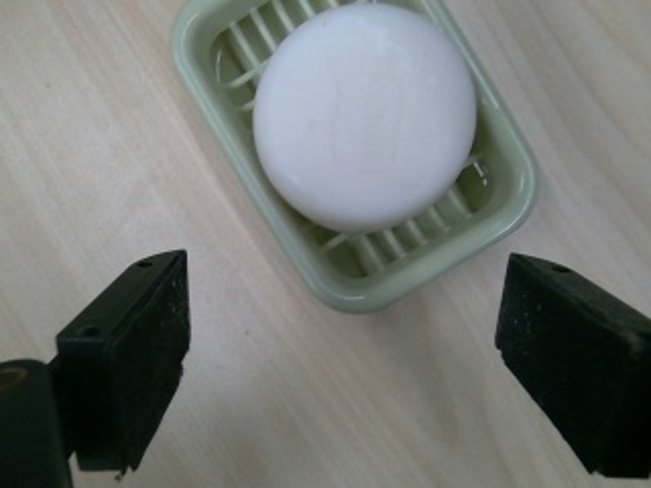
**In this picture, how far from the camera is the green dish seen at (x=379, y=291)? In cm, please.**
14.7 cm

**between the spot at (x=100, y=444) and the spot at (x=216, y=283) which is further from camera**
The spot at (x=216, y=283)

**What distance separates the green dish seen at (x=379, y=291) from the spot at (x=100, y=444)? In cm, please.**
9.8 cm

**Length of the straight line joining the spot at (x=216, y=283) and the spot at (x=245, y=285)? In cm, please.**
1.2 cm

